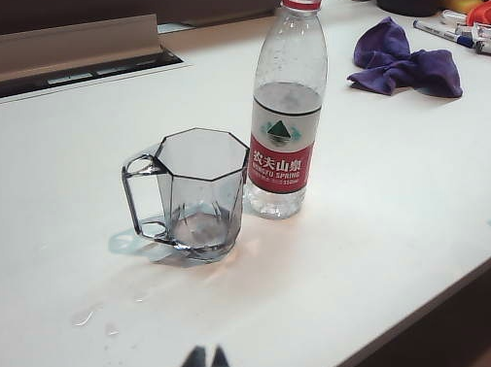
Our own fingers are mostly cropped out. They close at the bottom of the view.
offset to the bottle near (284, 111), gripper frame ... Right 3.5 cm / down 4.8 cm / forward 30.5 cm.
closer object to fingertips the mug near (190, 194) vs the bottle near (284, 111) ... The mug.
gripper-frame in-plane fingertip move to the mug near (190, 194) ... Left 4.2 cm / down 9.7 cm.
